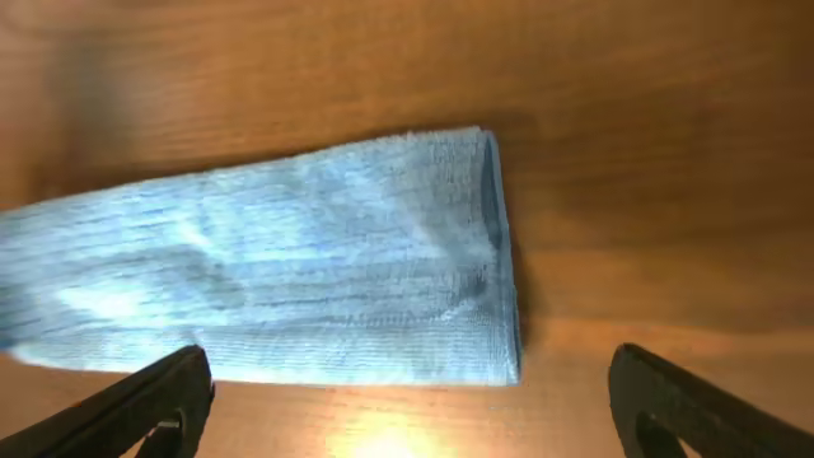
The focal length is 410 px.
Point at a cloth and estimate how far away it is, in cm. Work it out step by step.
Pixel: (314, 262)
Edge pixels: (260, 163), (260, 381)
Apparent span = 381 − 163 = 218 px
Actual span ≈ 10.7 cm
Depth = focal length × actual span ÷ apparent span = 410 × 10.7 ÷ 218 = 20.1 cm
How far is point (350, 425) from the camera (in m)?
0.198
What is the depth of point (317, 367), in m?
0.191
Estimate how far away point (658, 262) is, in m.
0.165
